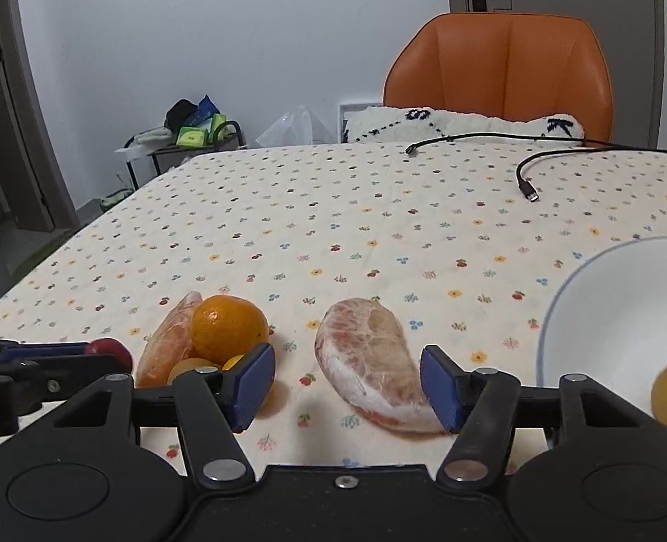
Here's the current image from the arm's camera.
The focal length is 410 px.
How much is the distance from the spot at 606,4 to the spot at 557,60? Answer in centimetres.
94.9 cm
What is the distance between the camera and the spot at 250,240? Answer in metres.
0.314 m
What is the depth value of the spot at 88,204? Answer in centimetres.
244.7 cm
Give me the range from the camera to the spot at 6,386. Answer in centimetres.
10.2 cm
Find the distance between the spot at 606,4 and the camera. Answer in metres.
1.036 m
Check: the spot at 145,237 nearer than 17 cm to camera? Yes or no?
no
